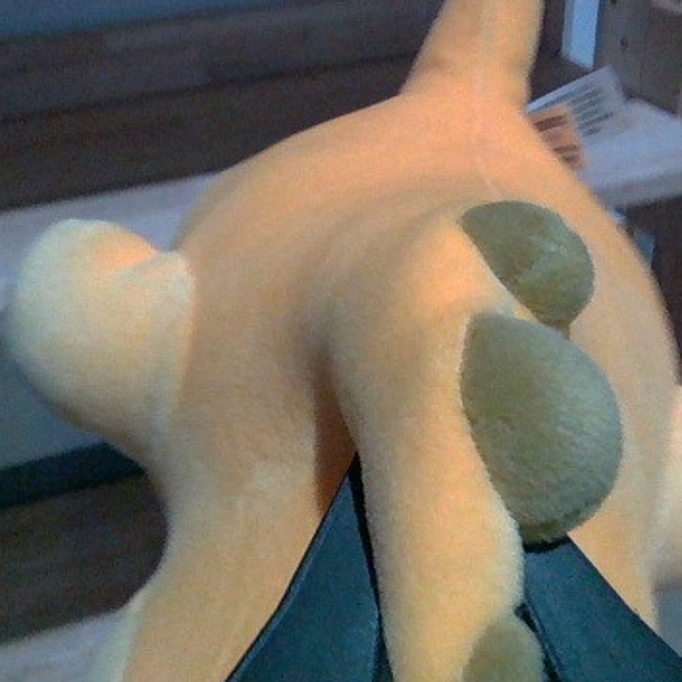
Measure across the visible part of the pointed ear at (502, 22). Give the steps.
Real size ≈ 2.8 cm
Edge pixels: (441, 11), (537, 29)
Size in pixels = √((537 − 441)² + (29 − 11)²) = 98 px
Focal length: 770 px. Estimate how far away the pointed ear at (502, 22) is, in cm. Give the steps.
Depth = focal length × real size ÷ size in pixels = 770 × 2.8 ÷ 98 = 22.0 cm
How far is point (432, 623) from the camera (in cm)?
6.5
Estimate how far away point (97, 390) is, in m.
0.151
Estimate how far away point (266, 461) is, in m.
0.118
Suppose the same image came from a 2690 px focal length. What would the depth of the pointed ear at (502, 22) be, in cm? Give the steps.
Depth = focal length × real size ÷ size in pixels = 2690 × 2.8 ÷ 98 = 76.9 cm
